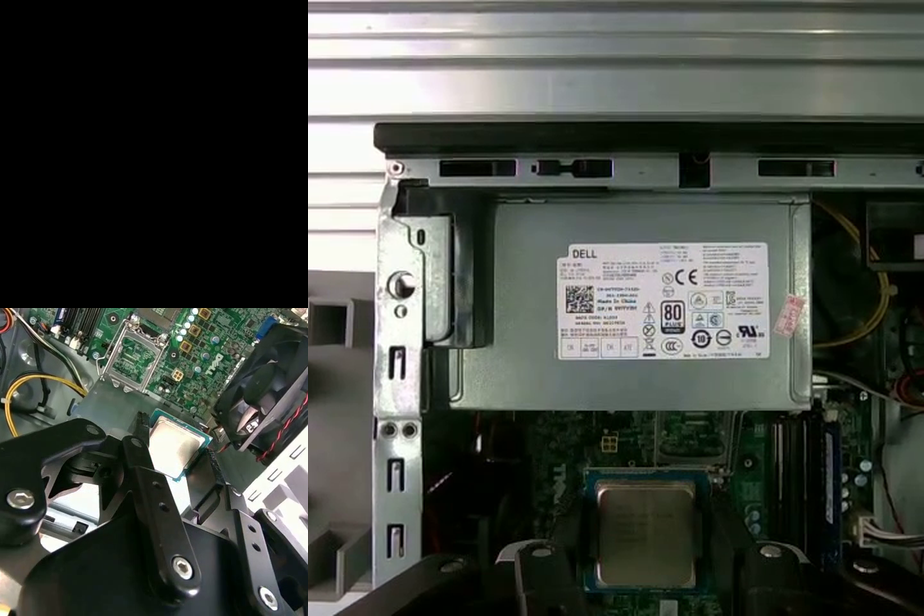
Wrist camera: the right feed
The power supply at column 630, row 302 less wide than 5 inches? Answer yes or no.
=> Yes
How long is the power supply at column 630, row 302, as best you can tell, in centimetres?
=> It's 11.4 centimetres long.
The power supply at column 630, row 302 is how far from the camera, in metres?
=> The power supply at column 630, row 302 sits about 0.186 metres away.
